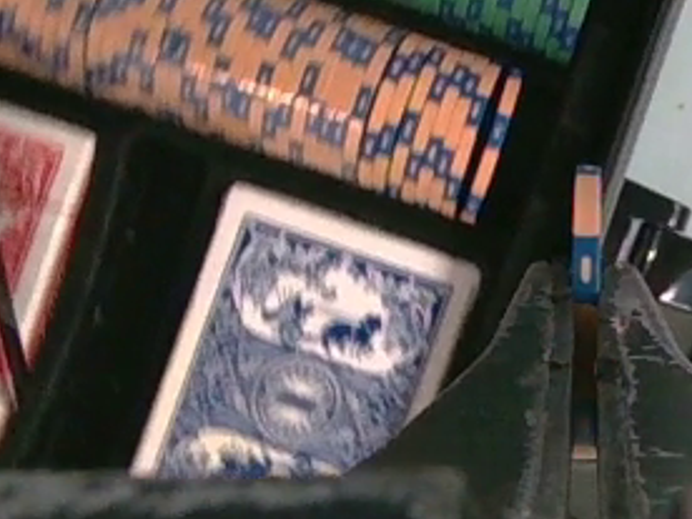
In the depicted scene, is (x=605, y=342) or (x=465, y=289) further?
(x=465, y=289)

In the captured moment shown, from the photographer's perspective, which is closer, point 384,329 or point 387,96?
point 387,96

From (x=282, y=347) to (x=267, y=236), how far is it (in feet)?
0.090

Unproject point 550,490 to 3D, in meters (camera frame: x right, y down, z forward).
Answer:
(0.015, 0.016, 0.077)

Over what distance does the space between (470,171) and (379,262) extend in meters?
0.036

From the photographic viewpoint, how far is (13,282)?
0.962 feet

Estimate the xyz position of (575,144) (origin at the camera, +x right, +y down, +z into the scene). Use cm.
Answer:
(5.4, -2.7, 25.0)

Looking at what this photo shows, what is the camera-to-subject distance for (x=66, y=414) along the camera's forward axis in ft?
0.975

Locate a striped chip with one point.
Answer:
[587, 226]

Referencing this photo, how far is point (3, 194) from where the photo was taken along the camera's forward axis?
0.292 meters

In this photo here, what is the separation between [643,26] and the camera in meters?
0.241

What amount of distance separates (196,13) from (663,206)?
117 mm

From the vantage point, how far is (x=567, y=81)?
253mm

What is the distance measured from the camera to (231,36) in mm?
257

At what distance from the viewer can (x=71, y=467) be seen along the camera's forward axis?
29.8 cm

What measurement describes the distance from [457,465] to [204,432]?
208 millimetres

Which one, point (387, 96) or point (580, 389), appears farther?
point (387, 96)

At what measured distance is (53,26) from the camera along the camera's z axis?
10.48 inches
